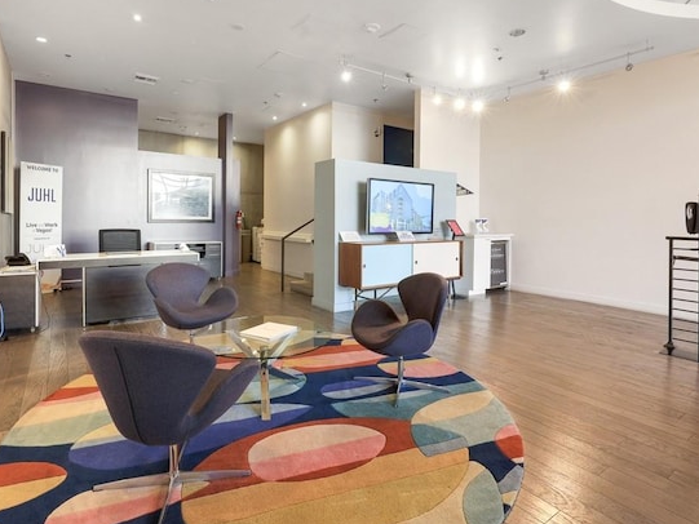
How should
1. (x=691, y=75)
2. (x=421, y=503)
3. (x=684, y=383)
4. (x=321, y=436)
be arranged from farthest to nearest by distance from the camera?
1. (x=691, y=75)
2. (x=684, y=383)
3. (x=321, y=436)
4. (x=421, y=503)

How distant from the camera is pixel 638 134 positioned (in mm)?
6365

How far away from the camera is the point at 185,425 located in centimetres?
177

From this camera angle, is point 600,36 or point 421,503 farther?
point 600,36

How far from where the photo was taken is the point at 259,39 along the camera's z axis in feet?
17.8

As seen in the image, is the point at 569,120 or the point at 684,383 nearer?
the point at 684,383

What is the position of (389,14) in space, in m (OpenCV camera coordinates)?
(0.45, -2.82, 4.85)

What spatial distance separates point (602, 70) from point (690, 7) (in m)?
1.58

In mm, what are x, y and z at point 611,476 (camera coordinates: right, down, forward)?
(1315, 1084, 2245)

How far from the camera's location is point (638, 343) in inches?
186

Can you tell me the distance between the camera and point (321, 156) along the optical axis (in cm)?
861

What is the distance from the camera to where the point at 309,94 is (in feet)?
25.6

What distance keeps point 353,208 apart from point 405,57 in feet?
7.39

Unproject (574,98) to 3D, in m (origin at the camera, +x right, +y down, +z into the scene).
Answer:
(3.59, -2.63, 7.03)

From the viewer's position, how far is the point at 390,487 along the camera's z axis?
203 cm

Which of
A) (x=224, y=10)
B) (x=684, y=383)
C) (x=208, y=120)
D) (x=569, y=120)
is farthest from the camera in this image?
(x=208, y=120)

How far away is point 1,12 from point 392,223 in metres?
5.54

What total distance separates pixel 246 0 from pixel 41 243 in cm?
558

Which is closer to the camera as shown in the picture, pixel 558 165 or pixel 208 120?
pixel 558 165

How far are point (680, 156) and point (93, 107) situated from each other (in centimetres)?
951

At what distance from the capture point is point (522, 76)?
688cm

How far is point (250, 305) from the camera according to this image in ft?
20.5

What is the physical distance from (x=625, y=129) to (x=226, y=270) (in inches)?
305
